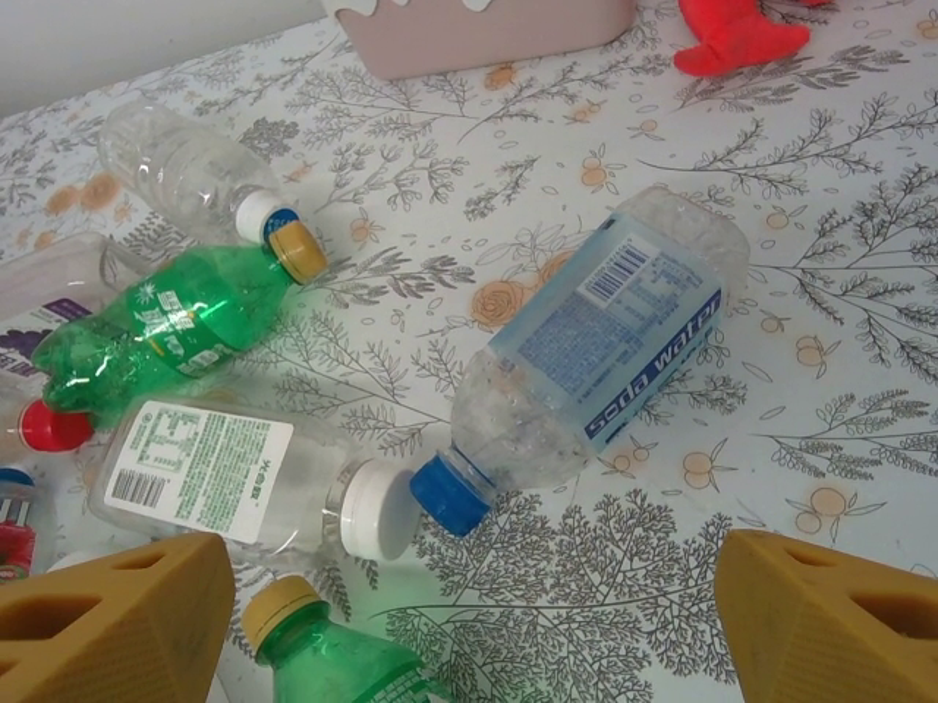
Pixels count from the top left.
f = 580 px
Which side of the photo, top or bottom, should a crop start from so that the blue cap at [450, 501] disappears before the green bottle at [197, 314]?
Bottom.
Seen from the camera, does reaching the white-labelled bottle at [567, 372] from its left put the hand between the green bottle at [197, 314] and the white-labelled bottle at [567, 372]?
Yes.
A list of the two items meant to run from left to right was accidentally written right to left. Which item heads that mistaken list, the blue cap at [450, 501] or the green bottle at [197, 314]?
The blue cap.
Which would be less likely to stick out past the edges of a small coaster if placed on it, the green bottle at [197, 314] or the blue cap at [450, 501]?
The blue cap.
